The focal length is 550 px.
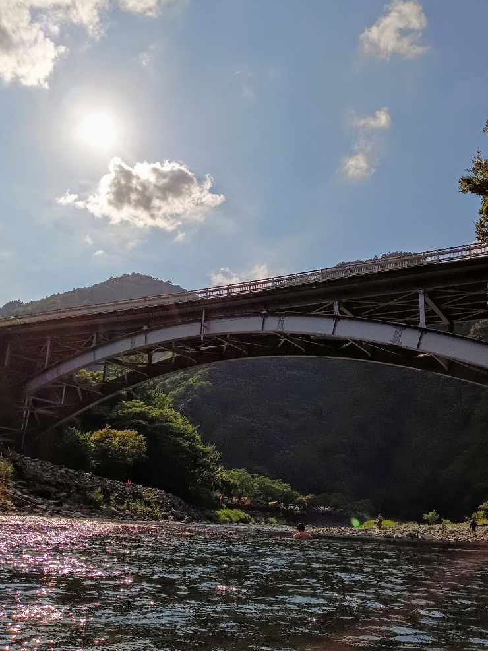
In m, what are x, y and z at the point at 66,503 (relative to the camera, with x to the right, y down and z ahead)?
(-8.98, 8.99, 27.37)

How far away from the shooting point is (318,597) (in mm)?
8070

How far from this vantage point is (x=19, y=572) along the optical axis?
8.01m

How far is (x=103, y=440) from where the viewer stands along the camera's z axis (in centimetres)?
3999

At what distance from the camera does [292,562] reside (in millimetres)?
12843

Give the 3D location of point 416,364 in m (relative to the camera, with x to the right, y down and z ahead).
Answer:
(9.35, 2.11, 29.67)

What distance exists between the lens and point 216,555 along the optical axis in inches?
520

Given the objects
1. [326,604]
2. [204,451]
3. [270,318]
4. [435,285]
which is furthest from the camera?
[204,451]

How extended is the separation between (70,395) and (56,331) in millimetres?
5538

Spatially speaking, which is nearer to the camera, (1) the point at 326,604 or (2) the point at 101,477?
(1) the point at 326,604

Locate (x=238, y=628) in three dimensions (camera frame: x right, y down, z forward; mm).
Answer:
(-60, 3186, 5720)

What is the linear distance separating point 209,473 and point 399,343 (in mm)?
25101

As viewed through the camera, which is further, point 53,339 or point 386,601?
point 53,339

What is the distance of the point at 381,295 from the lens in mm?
27627

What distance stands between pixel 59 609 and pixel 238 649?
217 centimetres

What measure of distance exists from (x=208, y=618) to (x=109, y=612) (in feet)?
3.54

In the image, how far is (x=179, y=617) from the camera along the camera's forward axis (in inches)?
235

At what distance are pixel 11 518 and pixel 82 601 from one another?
14.3 m

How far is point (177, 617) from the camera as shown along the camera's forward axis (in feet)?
19.7

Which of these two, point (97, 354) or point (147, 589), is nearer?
point (147, 589)

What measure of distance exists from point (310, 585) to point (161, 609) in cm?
383

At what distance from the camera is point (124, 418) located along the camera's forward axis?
148ft

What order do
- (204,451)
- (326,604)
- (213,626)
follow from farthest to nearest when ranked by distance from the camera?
1. (204,451)
2. (326,604)
3. (213,626)
